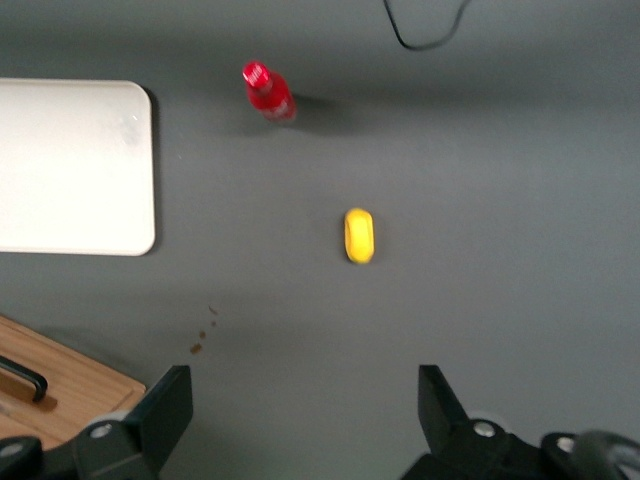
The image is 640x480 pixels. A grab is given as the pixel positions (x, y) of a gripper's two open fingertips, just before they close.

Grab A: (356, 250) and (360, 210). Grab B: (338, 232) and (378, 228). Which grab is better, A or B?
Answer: B

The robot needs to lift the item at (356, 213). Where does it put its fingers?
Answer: [[339, 235], [378, 234]]

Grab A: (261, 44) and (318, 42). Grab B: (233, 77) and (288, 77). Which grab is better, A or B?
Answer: B

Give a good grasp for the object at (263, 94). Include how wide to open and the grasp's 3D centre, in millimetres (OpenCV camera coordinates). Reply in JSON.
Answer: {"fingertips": [[231, 96], [292, 79]], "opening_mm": 73, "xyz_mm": [-72, -175, 440]}

